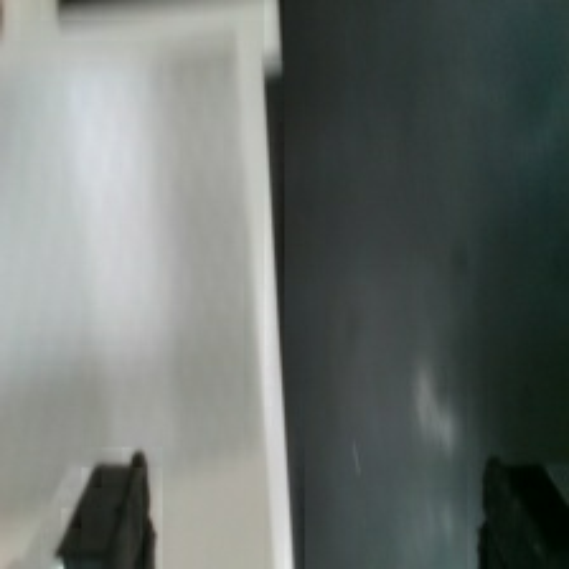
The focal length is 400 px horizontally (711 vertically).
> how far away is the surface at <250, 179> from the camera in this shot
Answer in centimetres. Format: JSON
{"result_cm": 13.3}
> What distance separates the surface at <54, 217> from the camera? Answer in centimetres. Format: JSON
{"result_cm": 12.8}
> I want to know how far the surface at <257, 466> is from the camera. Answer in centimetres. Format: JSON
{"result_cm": 15.3}
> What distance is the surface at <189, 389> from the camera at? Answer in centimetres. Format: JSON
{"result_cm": 14.4}
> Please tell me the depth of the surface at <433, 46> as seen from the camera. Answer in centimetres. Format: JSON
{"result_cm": 13.3}
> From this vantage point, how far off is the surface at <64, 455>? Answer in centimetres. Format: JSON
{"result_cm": 14.2}
